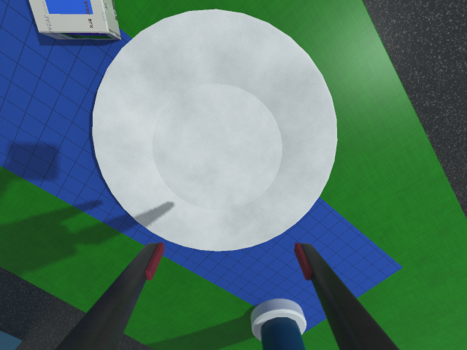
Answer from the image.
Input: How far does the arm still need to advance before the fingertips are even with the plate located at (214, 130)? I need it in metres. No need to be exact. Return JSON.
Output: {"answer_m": 0.13}
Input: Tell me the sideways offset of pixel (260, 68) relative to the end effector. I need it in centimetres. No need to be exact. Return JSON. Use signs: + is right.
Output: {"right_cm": 3}
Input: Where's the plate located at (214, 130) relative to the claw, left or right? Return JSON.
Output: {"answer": "left"}
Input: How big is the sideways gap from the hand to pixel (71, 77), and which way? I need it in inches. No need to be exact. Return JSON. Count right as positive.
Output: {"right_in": -6}
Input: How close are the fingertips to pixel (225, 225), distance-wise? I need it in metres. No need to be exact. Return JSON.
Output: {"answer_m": 0.14}
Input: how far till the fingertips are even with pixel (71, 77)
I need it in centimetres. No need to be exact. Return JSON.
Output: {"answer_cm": 13}
